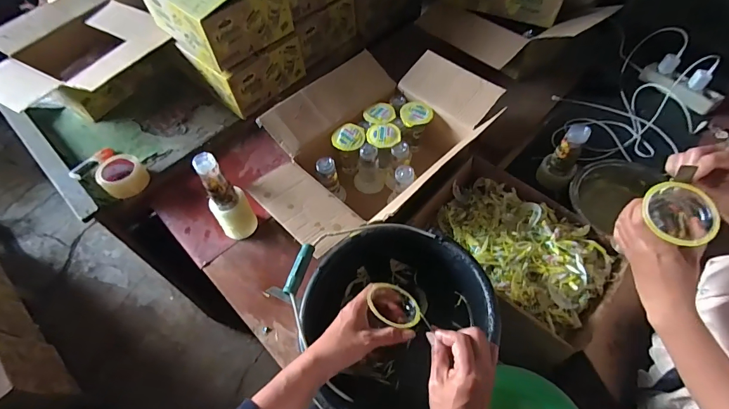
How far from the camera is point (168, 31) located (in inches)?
38.49

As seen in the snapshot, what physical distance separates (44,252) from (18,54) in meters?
0.988

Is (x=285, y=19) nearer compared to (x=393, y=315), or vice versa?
(x=393, y=315)

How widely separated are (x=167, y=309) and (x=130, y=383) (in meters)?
0.273

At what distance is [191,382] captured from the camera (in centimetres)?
135.0

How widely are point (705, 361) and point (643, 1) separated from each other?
5.271 ft

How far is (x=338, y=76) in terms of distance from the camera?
900 millimetres

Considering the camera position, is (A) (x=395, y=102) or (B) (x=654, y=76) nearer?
(A) (x=395, y=102)

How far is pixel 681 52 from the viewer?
3.150 feet

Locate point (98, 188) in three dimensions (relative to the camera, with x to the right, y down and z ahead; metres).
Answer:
(-0.640, -0.039, 0.896)

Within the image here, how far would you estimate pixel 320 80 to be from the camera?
88.8cm

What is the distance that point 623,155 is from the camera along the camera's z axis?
91.0cm

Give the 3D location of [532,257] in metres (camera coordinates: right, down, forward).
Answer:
(0.290, 0.092, 0.642)

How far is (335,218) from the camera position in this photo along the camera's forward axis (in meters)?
0.710

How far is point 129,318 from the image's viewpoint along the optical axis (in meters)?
1.482

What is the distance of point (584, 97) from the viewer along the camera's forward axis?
1.036 m

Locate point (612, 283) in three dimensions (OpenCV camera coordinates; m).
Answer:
(0.416, 0.133, 0.624)

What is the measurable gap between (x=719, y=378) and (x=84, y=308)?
1904 millimetres

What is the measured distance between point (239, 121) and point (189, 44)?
0.712ft

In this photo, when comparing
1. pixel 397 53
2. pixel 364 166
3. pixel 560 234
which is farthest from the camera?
pixel 397 53

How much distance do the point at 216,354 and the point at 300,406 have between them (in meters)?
1.123

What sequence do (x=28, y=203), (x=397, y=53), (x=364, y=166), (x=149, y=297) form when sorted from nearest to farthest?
(x=364, y=166)
(x=397, y=53)
(x=149, y=297)
(x=28, y=203)

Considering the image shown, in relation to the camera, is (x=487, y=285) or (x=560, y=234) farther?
(x=560, y=234)
